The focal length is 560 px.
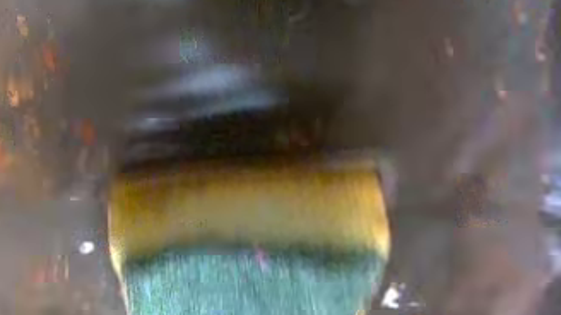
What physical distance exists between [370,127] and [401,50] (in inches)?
0.68

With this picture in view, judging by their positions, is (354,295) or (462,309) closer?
(354,295)

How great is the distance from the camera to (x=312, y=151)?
0.124 m

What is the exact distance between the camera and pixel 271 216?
0.104 m

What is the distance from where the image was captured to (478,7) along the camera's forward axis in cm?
11.4

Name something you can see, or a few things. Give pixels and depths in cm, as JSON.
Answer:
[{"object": "yellow-and-green sponge", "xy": [248, 291], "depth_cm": 10.6}]

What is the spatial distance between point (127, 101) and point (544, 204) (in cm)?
9.5

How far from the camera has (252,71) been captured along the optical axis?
11.5 cm

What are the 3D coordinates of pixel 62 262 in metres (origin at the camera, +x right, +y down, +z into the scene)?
(-0.055, 0.027, 0.133)

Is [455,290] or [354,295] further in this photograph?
[455,290]

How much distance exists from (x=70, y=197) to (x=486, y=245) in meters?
0.098

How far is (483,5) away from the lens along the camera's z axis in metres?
0.114

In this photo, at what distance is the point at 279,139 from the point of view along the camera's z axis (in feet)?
0.401

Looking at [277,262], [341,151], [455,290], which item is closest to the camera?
[277,262]

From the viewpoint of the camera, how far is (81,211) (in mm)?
127

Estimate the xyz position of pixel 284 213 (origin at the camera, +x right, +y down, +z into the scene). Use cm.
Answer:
(0.0, 1.0, 10.4)

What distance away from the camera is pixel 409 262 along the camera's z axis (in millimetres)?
141

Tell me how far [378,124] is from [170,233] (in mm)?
50
